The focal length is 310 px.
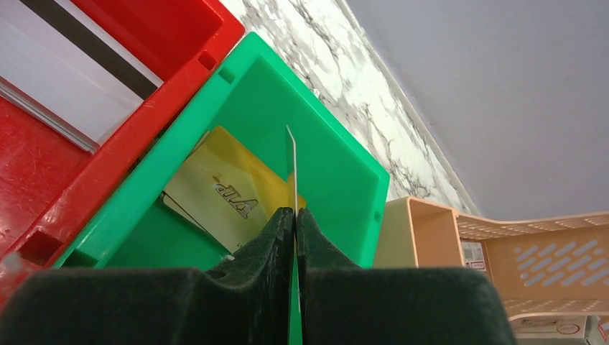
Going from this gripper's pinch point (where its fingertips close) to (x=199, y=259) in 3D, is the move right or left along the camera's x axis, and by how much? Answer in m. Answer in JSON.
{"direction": "left", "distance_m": 0.057}

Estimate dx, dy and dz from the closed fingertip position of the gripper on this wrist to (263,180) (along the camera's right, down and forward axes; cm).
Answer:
(-2.4, -1.5, 6.1)

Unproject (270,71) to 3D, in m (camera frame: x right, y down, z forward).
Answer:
(-0.018, -0.051, 0.156)

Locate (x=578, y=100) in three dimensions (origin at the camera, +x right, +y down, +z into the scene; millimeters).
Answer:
(320, -86, 363)

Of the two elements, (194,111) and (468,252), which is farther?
(468,252)

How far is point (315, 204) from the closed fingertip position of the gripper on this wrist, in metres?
0.077

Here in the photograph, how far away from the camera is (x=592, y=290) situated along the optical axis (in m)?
0.343

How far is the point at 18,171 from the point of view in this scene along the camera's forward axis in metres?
0.138

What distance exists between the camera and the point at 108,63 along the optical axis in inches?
6.38

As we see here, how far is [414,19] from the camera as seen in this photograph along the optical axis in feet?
1.281

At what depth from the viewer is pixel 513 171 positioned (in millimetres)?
452

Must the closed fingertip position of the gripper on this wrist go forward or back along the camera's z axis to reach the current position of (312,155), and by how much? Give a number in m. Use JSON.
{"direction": "forward", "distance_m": 0.045}

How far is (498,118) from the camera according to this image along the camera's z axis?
1.366 feet

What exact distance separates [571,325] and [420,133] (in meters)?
0.264

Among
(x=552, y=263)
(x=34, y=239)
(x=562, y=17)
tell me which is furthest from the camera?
(x=552, y=263)

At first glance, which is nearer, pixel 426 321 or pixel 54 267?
pixel 426 321

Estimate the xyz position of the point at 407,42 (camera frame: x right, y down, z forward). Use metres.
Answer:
(0.134, -0.176, 0.412)

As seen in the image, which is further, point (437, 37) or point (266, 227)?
point (437, 37)

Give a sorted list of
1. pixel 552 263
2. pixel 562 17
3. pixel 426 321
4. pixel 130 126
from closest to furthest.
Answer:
1. pixel 426 321
2. pixel 130 126
3. pixel 562 17
4. pixel 552 263

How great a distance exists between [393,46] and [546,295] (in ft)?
1.200

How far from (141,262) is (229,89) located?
3.95 inches

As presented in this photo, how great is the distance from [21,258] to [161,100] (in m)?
0.063

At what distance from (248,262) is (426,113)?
1.441 feet

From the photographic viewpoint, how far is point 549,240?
1.248 ft

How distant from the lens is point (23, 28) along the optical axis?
141 millimetres

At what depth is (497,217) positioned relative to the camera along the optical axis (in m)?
0.509

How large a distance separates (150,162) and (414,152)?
363mm
